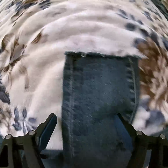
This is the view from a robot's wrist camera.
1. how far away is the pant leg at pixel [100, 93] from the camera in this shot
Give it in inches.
4.6 in.
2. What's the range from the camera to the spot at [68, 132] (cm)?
11.7 cm.
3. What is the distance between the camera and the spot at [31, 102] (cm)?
12.3 cm.
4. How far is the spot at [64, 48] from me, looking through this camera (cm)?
12.5 cm.
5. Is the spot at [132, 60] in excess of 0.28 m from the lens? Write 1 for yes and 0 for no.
0
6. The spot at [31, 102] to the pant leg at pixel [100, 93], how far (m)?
0.107 m.
